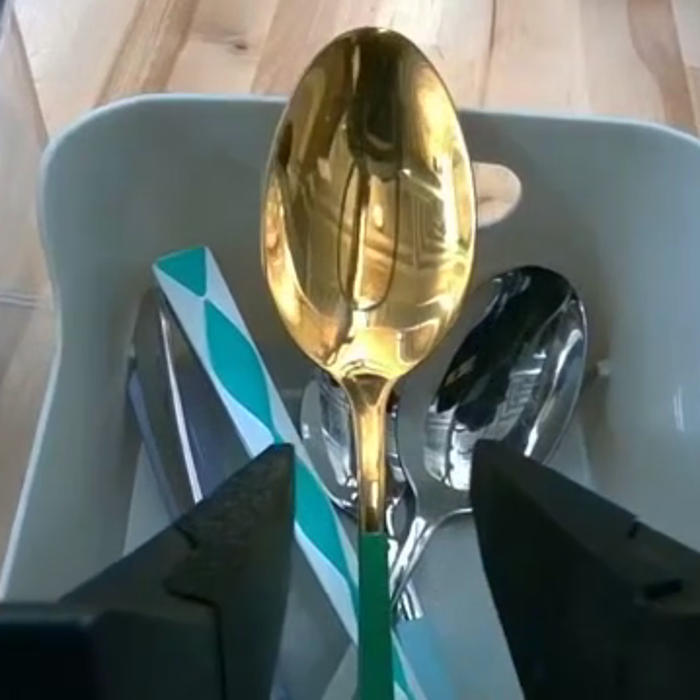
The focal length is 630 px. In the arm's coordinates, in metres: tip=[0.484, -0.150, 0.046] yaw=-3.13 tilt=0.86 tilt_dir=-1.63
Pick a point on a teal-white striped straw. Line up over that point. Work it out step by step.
Teal-white striped straw: at (264, 422)
Spot straight below the gripper: (385, 468)
Error right in the picture ≈ -0.022 m
Error up in the picture ≈ 0.018 m
Picture right, in the arm's axes = (cos(yaw), sin(yaw)) = (cos(-3.13), sin(-3.13)) = (-1.000, -0.012)
Picture up, in the arm's axes = (-sin(yaw), cos(yaw)) = (0.012, -1.000)
Move = error right * picture right + error up * picture up = -0.022 * (-1.000, -0.012) + 0.018 * (0.012, -1.000) = (0.022, -0.018) m
Goal = tip + move = (0.484, -0.150) + (0.022, -0.018) = (0.506, -0.168) m
Length of the move = sqrt(0.022^2 + (-0.018)^2) = 0.028 m
Lined up before moving (within 0.02 m)? 0.028 >= 0.02, so no
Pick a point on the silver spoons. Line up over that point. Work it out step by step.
Silver spoons: at (507, 381)
Spot straight below the gripper: (385, 468)
Error right in the picture ≈ 0.036 m
Error up in the picture ≈ 0.035 m
Picture right, in the arm's axes = (cos(yaw), sin(yaw)) = (cos(-3.13), sin(-3.13)) = (-1.000, -0.012)
Picture up, in the arm's axes = (-sin(yaw), cos(yaw)) = (0.012, -1.000)
Move = error right * picture right + error up * picture up = 0.036 * (-1.000, -0.012) + 0.035 * (0.012, -1.000) = (-0.036, -0.035) m
Goal = tip + move = (0.484, -0.150) + (-0.036, -0.035) = (0.448, -0.185) m
Length of the move = sqrt((-0.036)^2 + (-0.035)^2) = 0.050 m
Lined up before moving (within 0.02 m)? 0.050 >= 0.02, so no
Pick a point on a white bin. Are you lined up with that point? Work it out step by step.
White bin: at (673, 408)
Spot straight below the gripper: (385, 468)
Error right in the picture ≈ 0.073 m
Error up in the picture ≈ 0.025 m
Picture right, in the arm's axes = (cos(yaw), sin(yaw)) = (cos(-3.13), sin(-3.13)) = (-1.000, -0.012)
Picture up, in the arm's axes = (-sin(yaw), cos(yaw)) = (0.012, -1.000)
Move = error right * picture right + error up * picture up = 0.073 * (-1.000, -0.012) + 0.025 * (0.012, -1.000) = (-0.073, -0.026) m
Goal = tip + move = (0.484, -0.150) + (-0.073, -0.026) = (0.411, -0.176) m
Length of the move = sqrt((-0.073)^2 + (-0.026)^2) = 0.077 m
Lined up (within 0.02 m)? 0.077 >= 0.02, so no
